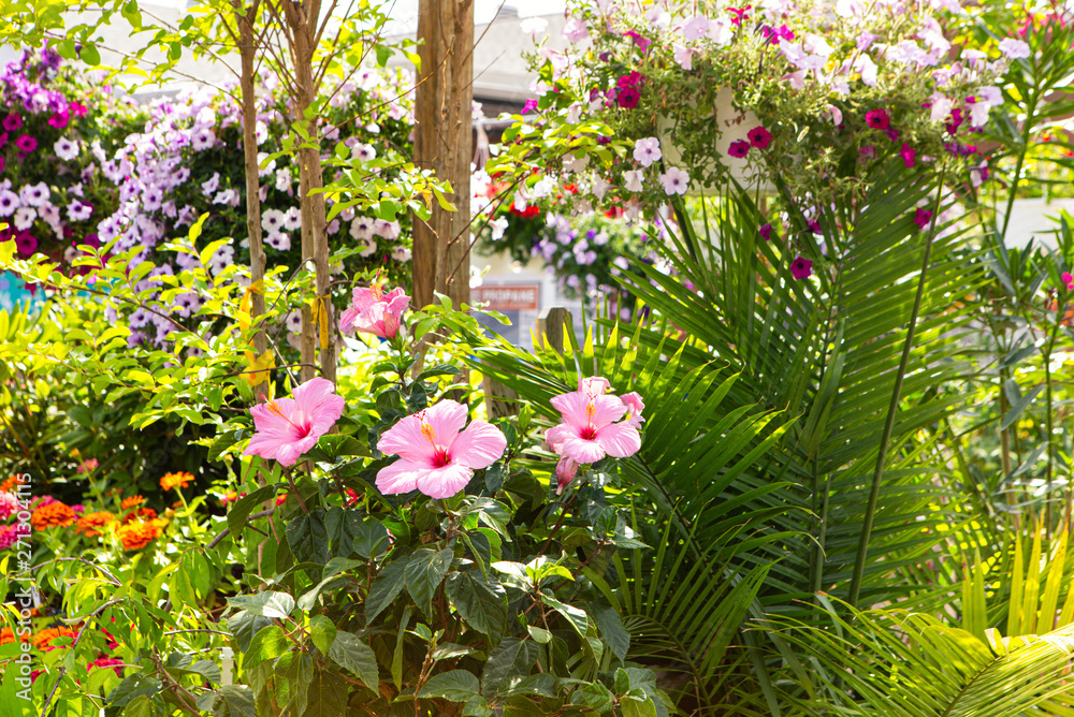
Find the depth of the green leaf near [479, 602].

The depth is 124 centimetres.

I want to know how far the green stem near [893, 412] is from the camera.

The camera is 154 centimetres from the green stem near [893, 412].

Give an estimate of the distance between the green leaf near [479, 602] and the green stem near [893, 412].

About 67 centimetres, straight-line.

What is the depth value of pixel [902, 216]?

It's about 197 centimetres away.

For this image, determine the depth of pixel [412, 456].

Around 125 centimetres.

Give me the range from the camera to pixel [641, 171].

It's roughly 197 centimetres from the lens.

Along the viewing direction, how far away is pixel [775, 116]?

I'd say 186 centimetres.

How much is the distance from pixel [412, 456] to pixel [902, 216]?

Straight line: 113 centimetres.

